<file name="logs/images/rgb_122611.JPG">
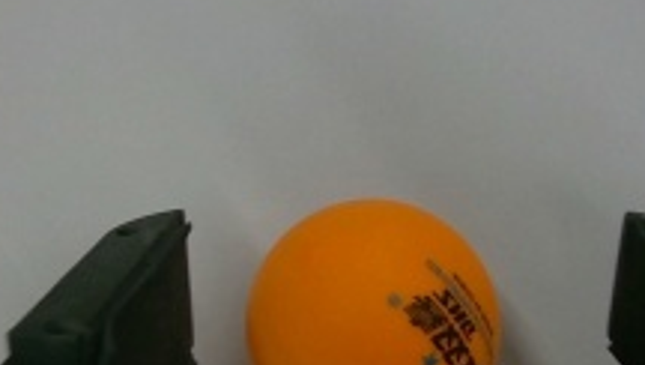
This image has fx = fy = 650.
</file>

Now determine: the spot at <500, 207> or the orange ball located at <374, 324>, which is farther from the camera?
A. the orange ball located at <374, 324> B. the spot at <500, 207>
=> B.
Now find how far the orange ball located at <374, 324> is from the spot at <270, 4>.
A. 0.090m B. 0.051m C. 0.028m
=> A.
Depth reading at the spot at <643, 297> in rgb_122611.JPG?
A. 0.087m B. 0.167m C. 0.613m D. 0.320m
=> A.
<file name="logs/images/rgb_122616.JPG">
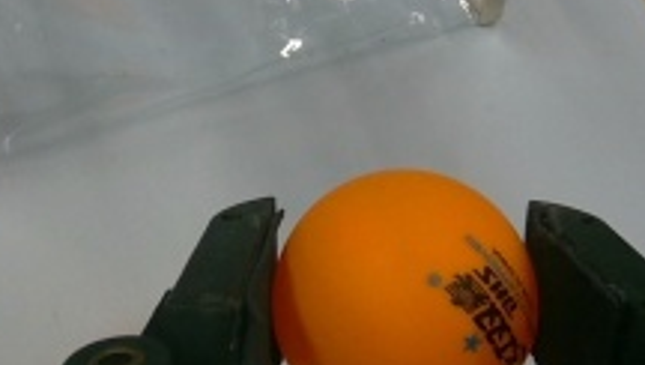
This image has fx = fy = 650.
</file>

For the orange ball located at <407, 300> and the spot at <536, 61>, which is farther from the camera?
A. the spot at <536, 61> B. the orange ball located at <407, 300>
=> A.
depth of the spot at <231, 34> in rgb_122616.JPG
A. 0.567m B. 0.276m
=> B.
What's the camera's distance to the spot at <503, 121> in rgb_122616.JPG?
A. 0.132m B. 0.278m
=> B.
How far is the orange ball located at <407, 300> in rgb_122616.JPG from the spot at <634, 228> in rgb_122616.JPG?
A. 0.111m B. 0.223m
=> B.
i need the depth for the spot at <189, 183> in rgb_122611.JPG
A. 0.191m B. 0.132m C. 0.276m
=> B.
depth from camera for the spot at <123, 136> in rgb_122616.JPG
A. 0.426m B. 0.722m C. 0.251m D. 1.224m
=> C.
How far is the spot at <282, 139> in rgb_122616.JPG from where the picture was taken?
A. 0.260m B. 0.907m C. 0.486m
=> A.
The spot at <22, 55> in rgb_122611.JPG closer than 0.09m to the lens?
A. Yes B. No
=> B.
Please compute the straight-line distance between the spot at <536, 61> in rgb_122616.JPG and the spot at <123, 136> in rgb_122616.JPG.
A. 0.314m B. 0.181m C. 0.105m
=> B.
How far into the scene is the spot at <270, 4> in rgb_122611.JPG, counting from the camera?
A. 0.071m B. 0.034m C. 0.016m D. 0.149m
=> D.
